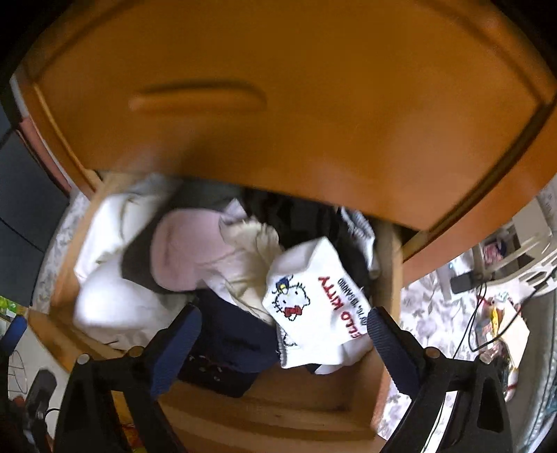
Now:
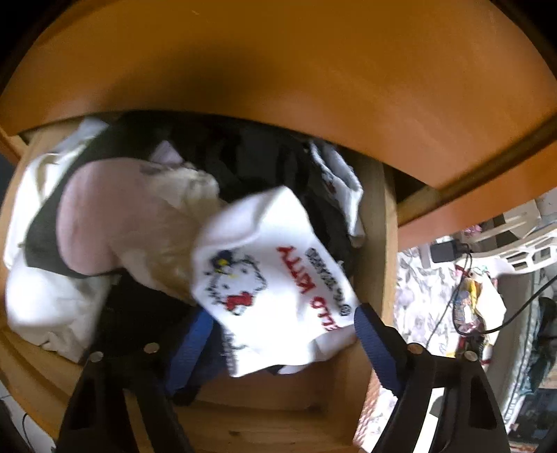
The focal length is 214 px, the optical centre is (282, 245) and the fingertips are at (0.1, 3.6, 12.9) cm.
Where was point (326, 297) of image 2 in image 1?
[351, 312]
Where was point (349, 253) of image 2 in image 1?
[368, 282]
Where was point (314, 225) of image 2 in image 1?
[343, 262]
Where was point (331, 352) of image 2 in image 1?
[355, 358]
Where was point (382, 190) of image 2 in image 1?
[391, 236]
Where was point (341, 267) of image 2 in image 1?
[362, 290]
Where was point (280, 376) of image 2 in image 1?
[316, 376]
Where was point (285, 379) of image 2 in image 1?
[320, 379]
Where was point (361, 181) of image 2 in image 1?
[375, 230]
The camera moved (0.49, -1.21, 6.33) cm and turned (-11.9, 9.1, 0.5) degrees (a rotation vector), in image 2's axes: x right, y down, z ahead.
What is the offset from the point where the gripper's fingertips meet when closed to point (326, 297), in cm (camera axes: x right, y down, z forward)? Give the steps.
In image 1: (351, 312)
Lens distortion: too large to triangulate
Estimated depth ≈ 13.0 cm
Right of the camera = (x − centre x) × depth ÷ focal length = (326 − 282) × 13.0 ÷ 214 = 2.7 cm
Down from the camera = (y − centre y) × depth ÷ focal length = (297 − 245) × 13.0 ÷ 214 = 3.2 cm
From the fingertips = (right, down, depth) − fingertips = (2.7, 3.2, 13.0) − (0.1, 3.6, 12.9) = (2.6, -0.4, 0.1) cm
Between the fingers? maybe
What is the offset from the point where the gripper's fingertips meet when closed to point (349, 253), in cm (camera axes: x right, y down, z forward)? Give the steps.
In image 1: (368, 282)
Lens distortion: too large to triangulate
Estimated depth ≈ 13.7 cm
Right of the camera = (x − centre x) × depth ÷ focal length = (349 − 282) × 13.7 ÷ 214 = 4.3 cm
Down from the camera = (y − centre y) × depth ÷ focal length = (253 − 245) × 13.7 ÷ 214 = 0.5 cm
From the fingertips = (right, down, depth) − fingertips = (4.3, 0.5, 13.7) − (0.1, 3.6, 12.9) = (4.2, -3.1, 0.8) cm
Between the fingers? no
